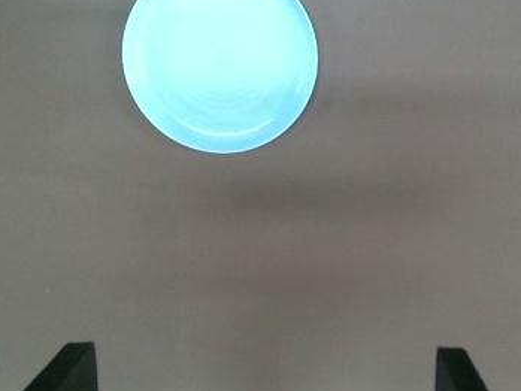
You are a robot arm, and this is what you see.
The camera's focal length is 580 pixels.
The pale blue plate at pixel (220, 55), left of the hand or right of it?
Left.
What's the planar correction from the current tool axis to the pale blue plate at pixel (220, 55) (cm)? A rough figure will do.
Left by 7 cm, then up by 11 cm.
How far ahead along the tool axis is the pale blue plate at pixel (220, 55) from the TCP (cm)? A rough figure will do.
Roughly 42 cm.
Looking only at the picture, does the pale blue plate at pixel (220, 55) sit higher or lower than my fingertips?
Higher.
